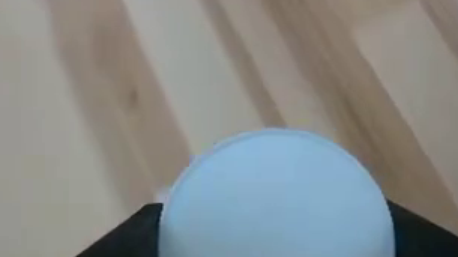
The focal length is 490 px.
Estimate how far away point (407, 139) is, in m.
0.196
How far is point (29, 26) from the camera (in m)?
0.252
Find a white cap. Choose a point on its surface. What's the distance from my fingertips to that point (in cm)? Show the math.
Where the fingertips would meet: pixel (263, 226), depth ≈ 11.0 cm
White cap: pixel (278, 226), depth ≈ 8.7 cm
Forward = object depth - fingertip depth = 8.7 - 11.0 = -2.3 cm
Right of the fingertips ≈ 0.1 cm
Down from the fingertips ≈ -0.4 cm
Total distance = √(forward² + right² + down²) = √((-2.3)² + 0.1² + (-0.4)²) = 2.3 cm
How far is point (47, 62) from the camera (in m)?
0.244
